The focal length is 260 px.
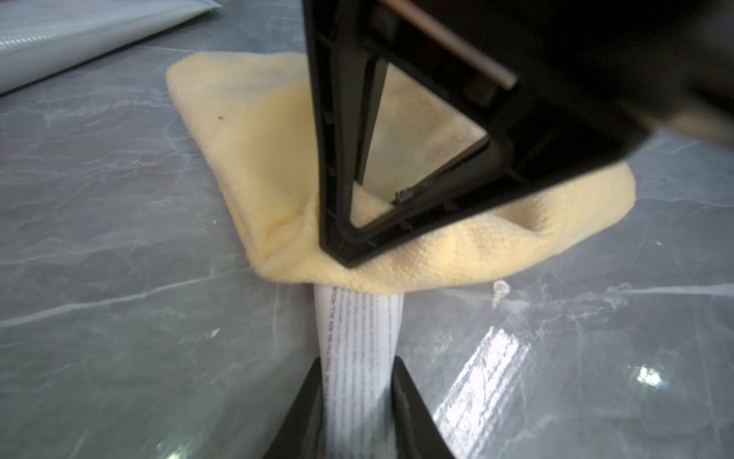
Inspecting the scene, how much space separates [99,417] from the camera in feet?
0.29

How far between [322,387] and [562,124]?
0.290 feet

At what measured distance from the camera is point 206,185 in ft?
0.42

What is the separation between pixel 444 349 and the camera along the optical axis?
0.11 metres

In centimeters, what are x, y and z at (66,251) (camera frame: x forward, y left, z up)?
(10.8, 12.4, -1.1)

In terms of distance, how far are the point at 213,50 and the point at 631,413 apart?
0.28m

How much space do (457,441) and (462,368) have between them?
0.02m

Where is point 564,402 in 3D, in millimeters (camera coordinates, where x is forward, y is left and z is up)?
(105, -84, -68)

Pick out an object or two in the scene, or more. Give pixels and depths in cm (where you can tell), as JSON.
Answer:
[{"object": "white printed toothpaste tube", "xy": [360, 329], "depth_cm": 9.1}, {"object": "folded yellow microfibre cloth", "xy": [254, 151]}, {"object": "grey marble tabletop", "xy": [118, 247], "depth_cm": 11.1}]

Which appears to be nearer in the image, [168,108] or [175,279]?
[175,279]

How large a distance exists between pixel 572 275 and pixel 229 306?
0.536ft

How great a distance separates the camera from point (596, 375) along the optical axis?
111 mm

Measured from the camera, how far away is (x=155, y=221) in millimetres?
118

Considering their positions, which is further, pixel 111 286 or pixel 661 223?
pixel 661 223

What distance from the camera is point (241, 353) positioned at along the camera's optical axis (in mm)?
100

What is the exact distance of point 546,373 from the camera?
109 mm

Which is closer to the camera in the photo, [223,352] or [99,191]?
[223,352]

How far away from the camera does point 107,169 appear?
12.6 cm
